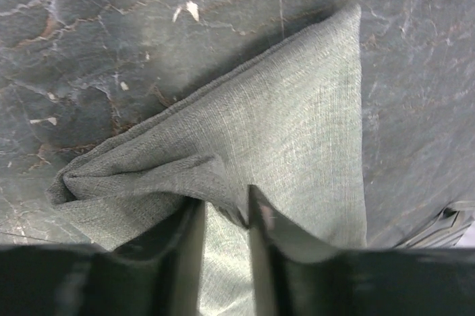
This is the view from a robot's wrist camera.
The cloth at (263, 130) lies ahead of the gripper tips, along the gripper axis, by 1.3 inches.
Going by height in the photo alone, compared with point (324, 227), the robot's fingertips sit higher.
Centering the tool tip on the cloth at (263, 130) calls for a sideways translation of 0.8 inches to the right.
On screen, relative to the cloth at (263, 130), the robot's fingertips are lower.
